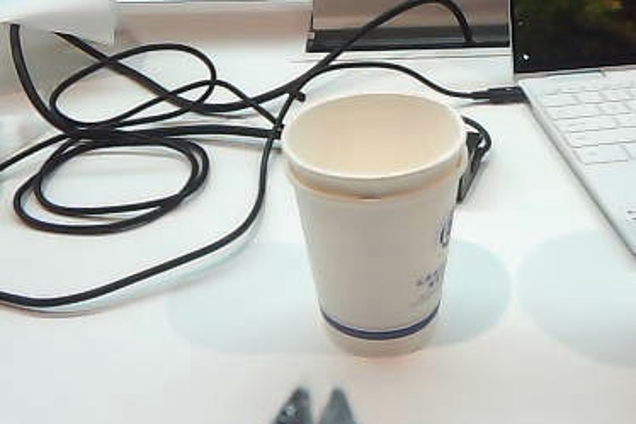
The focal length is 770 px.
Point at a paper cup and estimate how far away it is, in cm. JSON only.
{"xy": [374, 218], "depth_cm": 28.4}
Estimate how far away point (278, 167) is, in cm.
46.6
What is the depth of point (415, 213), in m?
0.288
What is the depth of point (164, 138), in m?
0.489
